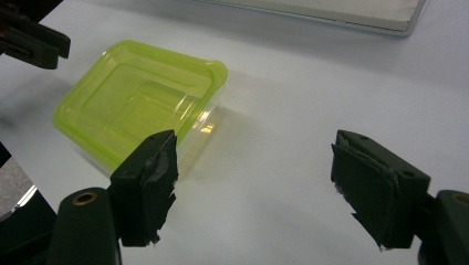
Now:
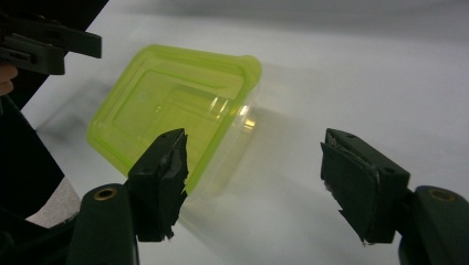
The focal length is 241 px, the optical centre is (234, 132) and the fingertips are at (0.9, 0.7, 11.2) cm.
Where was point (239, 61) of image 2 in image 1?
[209, 64]
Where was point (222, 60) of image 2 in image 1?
[193, 61]
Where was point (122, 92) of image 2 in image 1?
[93, 81]
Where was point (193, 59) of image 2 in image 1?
[166, 58]
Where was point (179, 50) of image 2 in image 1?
[154, 48]
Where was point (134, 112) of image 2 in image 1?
[105, 100]
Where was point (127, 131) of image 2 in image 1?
[97, 118]
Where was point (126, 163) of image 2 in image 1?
[95, 147]
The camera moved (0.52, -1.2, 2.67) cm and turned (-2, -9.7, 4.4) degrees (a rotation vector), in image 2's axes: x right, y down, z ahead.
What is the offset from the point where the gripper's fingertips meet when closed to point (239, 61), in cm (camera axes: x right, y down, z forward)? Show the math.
In image 1: (209, 64)
Lens distortion: small
With the camera's turn undone = (209, 64) rotated by (2, 9.7, -4.4) degrees = (244, 56)
Parallax in x = 244 - 239 = 5 px, too small to triangulate
Estimated depth ≈ 16.6 cm
Right of the camera = (x - centre x) · depth / focal length = (239 - 234) · 16.6 / 241 = 0.3 cm
Down from the camera = (y - centre y) · depth / focal length = (61 - 132) · 16.6 / 241 = -4.9 cm
From the fingertips = (right, down, depth) - fingertips = (0.3, -4.9, 16.6) - (0.9, 0.7, 11.2) = (-0.6, -5.6, 5.4) cm
Is that point where the fingertips would close? no
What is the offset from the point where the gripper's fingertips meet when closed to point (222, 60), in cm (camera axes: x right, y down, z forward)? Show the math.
In image 1: (193, 61)
Lens distortion: small
With the camera's turn undone = (193, 61) rotated by (2, 9.7, -4.4) degrees = (228, 55)
Parallax in x = 228 - 222 = 6 px, too small to triangulate
Estimated depth ≈ 17.4 cm
Right of the camera = (x - centre x) · depth / focal length = (222 - 234) · 17.4 / 241 = -0.9 cm
Down from the camera = (y - centre y) · depth / focal length = (60 - 132) · 17.4 / 241 = -5.2 cm
From the fingertips = (right, down, depth) - fingertips = (-0.9, -5.2, 17.4) - (0.9, 0.7, 11.2) = (-1.8, -5.9, 6.2) cm
Is that point where the fingertips would close? no
